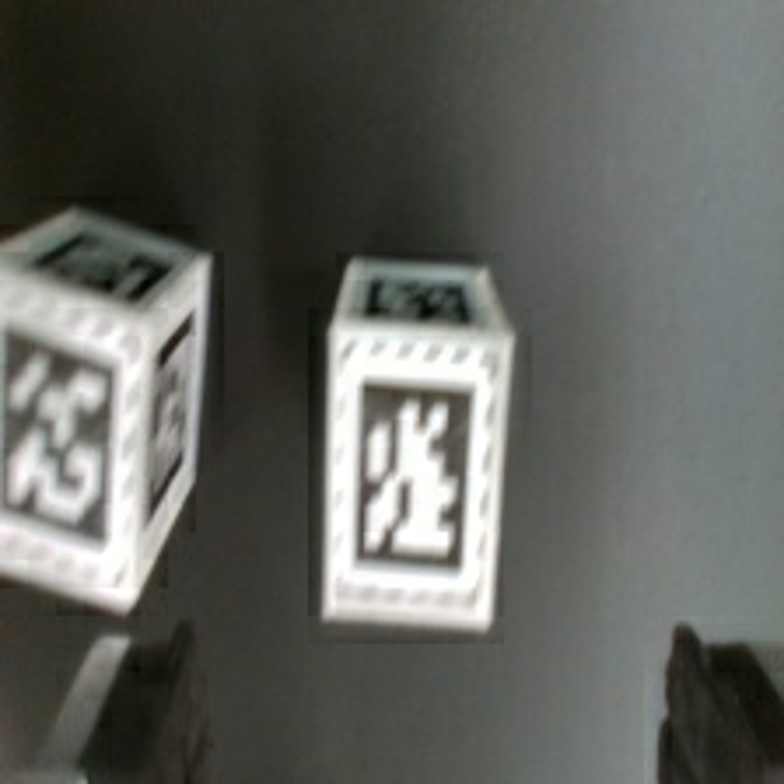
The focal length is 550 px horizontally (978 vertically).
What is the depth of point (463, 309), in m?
0.11
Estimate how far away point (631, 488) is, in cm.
13.2
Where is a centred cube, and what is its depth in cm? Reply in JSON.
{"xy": [421, 355], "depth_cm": 9.5}
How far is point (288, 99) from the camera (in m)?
0.12
